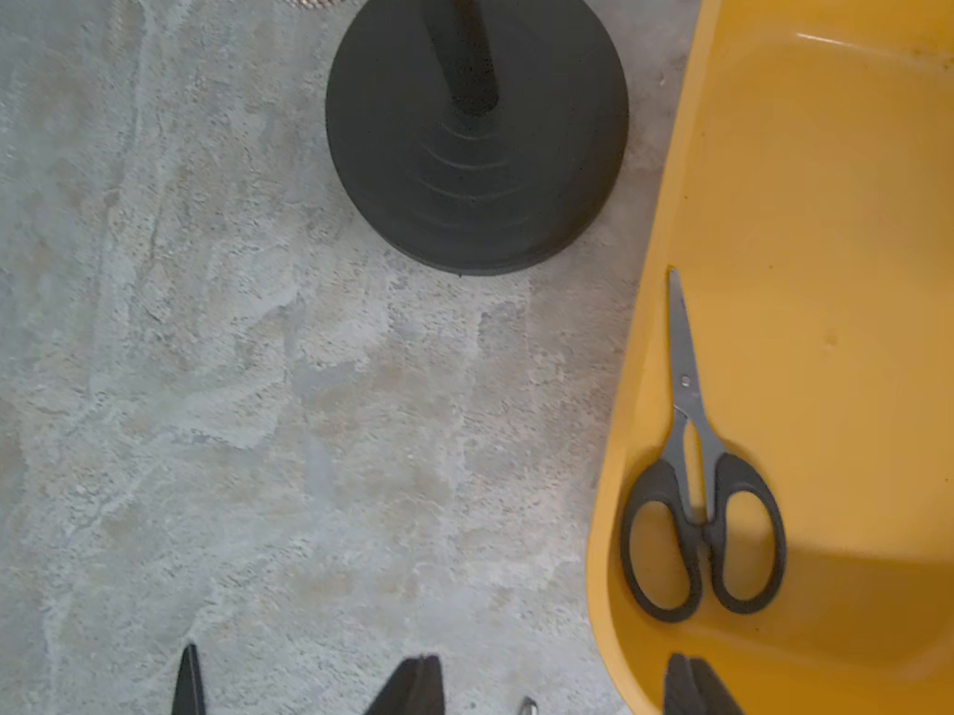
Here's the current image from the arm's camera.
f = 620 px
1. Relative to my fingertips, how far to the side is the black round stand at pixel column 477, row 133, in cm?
left by 3 cm
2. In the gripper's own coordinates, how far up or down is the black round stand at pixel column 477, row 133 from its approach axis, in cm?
up by 4 cm
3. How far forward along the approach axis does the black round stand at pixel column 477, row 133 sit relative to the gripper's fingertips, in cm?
16 cm
